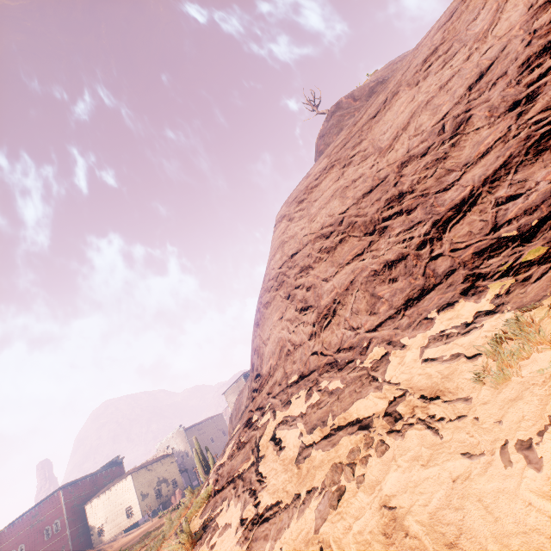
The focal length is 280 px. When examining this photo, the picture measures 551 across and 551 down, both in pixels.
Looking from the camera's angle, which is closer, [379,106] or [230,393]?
[379,106]

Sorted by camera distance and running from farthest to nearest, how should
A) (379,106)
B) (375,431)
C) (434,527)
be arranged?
(379,106)
(375,431)
(434,527)

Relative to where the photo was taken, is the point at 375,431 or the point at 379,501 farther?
the point at 375,431

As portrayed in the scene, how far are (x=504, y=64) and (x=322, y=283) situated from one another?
5474mm

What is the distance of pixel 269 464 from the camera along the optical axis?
394cm

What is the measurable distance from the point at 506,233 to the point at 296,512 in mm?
3744

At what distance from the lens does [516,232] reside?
121 inches

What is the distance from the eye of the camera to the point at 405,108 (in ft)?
26.5

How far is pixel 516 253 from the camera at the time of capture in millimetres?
2871

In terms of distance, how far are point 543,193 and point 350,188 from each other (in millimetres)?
5765

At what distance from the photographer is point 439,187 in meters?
5.09

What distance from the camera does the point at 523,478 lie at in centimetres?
129

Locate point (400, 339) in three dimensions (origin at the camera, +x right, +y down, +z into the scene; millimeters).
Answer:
(1681, 861, 3697)

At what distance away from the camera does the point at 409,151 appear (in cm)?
678

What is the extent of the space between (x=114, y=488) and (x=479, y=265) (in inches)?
2357

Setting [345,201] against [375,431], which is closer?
[375,431]

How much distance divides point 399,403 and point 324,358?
2722 millimetres

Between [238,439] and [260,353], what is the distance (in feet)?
8.68

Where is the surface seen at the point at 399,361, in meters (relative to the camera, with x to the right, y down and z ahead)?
(1.53, 1.06, 3.40)

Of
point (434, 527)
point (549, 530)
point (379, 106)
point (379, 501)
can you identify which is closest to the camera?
point (549, 530)

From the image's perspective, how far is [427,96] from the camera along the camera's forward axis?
23.8 feet

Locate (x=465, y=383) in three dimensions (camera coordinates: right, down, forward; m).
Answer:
(1.47, 0.84, 2.14)

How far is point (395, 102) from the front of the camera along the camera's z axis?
8852 millimetres
